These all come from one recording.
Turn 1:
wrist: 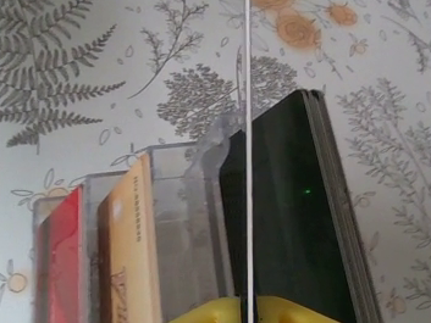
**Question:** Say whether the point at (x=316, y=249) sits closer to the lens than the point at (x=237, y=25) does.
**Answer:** Yes.

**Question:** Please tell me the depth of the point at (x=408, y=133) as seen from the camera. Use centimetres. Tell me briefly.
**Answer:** Depth: 28.7 cm.

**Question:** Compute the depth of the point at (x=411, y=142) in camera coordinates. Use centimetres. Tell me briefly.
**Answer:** About 28.4 cm.

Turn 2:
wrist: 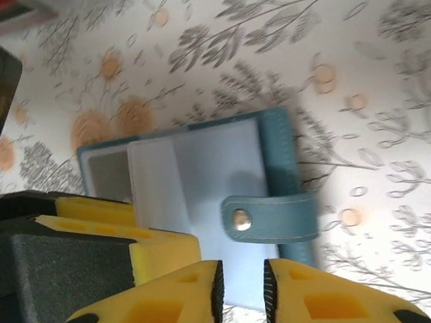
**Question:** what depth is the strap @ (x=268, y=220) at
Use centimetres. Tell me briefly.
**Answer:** 14.7 cm or so.

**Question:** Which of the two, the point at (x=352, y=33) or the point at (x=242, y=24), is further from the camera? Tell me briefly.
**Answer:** Probably the point at (x=242, y=24).

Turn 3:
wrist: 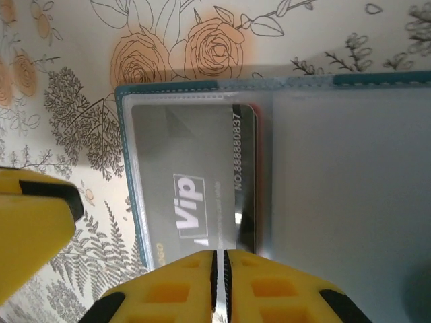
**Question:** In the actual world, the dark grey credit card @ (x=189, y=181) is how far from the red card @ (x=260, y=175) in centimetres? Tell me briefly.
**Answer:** It's about 3.1 cm.

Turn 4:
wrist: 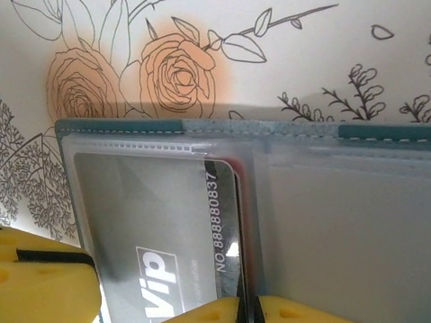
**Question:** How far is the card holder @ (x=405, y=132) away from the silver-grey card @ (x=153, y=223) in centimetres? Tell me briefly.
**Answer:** Estimated: 6.7 cm.

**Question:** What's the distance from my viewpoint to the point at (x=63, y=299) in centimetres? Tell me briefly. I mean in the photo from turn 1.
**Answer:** The depth is 19.4 cm.

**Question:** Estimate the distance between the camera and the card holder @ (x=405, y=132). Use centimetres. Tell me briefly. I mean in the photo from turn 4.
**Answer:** The card holder @ (x=405, y=132) sits about 6.5 cm away.

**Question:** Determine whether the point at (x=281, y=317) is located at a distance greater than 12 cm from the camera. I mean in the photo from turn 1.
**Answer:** No.

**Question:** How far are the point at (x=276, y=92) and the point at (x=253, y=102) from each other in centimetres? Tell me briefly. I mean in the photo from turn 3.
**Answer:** Looks like 0.8 cm.

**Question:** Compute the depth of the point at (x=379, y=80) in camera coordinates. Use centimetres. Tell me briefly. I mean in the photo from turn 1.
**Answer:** Estimated at 30.3 cm.

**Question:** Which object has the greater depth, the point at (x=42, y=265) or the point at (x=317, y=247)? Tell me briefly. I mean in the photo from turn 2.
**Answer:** The point at (x=317, y=247), it's more distant.

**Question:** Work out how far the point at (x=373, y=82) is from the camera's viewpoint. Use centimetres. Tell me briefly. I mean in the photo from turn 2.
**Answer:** Estimated at 14.2 cm.

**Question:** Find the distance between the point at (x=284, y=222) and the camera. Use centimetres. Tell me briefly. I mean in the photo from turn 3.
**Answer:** It's 9.1 cm away.

